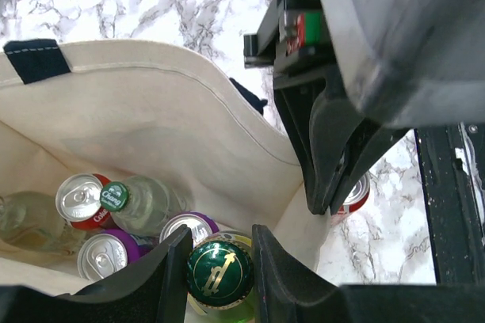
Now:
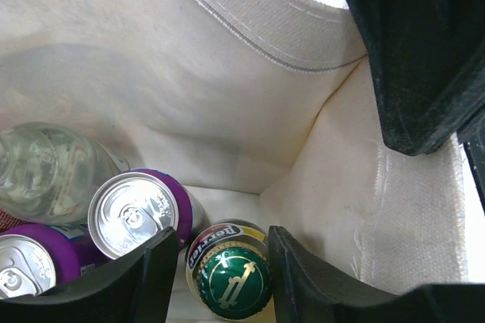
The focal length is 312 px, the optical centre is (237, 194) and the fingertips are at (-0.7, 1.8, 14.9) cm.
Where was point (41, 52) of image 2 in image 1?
[151, 129]
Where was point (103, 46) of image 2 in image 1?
[184, 131]
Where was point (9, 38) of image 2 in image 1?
[138, 122]
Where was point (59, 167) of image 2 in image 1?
[151, 204]
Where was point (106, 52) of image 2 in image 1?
[185, 134]
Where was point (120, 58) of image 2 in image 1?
[192, 138]
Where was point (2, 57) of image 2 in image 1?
[131, 130]
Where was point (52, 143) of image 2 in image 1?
[150, 188]
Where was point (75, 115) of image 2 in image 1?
[160, 168]
